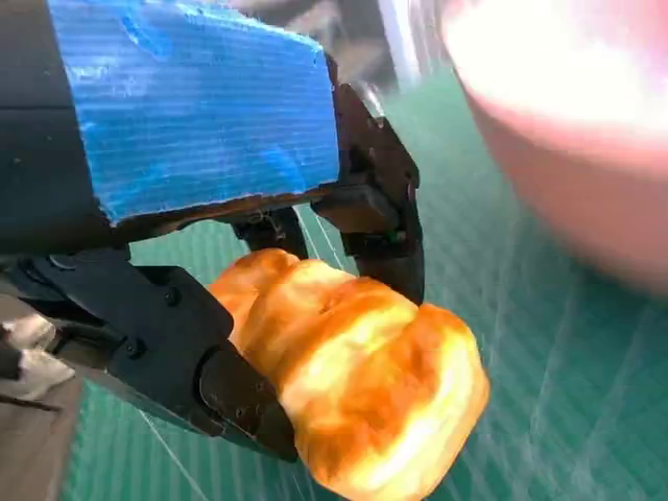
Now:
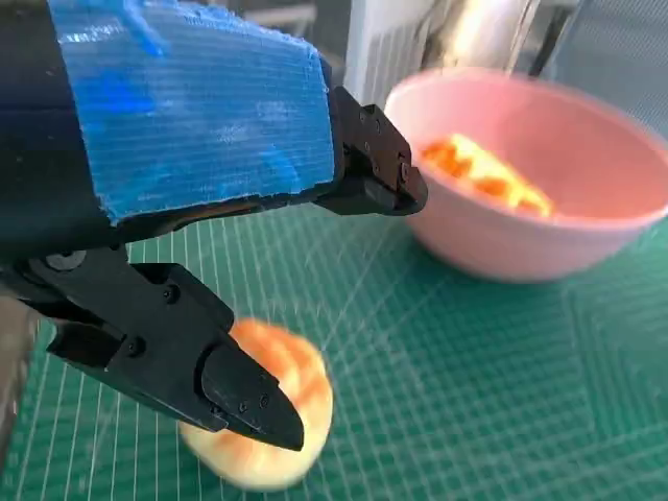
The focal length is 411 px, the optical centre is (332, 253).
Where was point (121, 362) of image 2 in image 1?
on the gripper
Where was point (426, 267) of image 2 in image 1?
[627, 327]
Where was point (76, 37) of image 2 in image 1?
moved
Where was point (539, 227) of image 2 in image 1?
out of view
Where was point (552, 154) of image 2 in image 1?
out of view
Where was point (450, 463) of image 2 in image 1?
out of view
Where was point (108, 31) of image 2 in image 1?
moved
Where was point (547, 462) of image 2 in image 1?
out of view
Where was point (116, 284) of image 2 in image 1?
on the gripper
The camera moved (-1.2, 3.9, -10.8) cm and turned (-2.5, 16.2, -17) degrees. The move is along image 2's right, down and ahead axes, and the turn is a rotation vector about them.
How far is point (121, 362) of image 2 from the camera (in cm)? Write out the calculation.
Match in image 1: it moves with the camera, so can't triangulate
Depth ≈ 7.2 cm
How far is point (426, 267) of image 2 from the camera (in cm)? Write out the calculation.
Match in image 1: (627, 327)
Lens distortion: small
Corrected for the turn = (627, 327) rotated by (2.5, -16.2, 17) degrees = (451, 356)
Disparity in y = 356 - 267 = 89 px
Pixels from centre = 356 - 253 = 103 px
Depth = (focal length · move down - pixels from centre · move ahead) / disparity = (411 · 3.9 - 103 · (-10.8)) / 89 = (1602.9 - (-1112.4)) / 89 = 2715.3 / 89 = 30.5 cm
